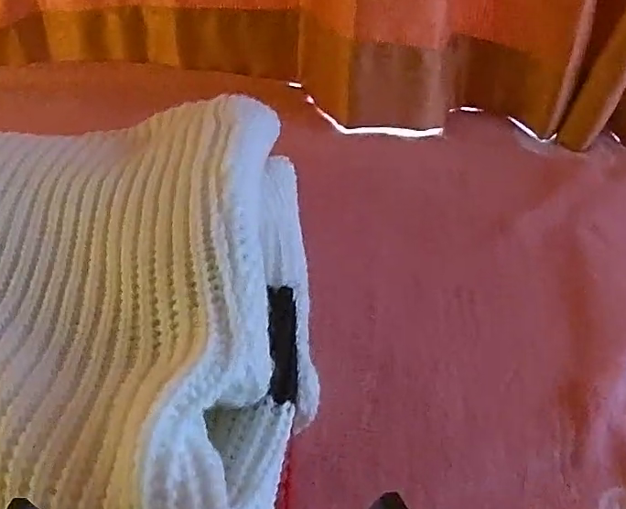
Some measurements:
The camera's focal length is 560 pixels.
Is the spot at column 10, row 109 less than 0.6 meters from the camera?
yes
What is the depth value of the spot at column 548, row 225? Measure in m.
around 0.363 meters
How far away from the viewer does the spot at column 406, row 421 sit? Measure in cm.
around 23.5 centimeters
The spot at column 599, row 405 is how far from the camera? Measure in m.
around 0.254 meters
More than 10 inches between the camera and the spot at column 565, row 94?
yes
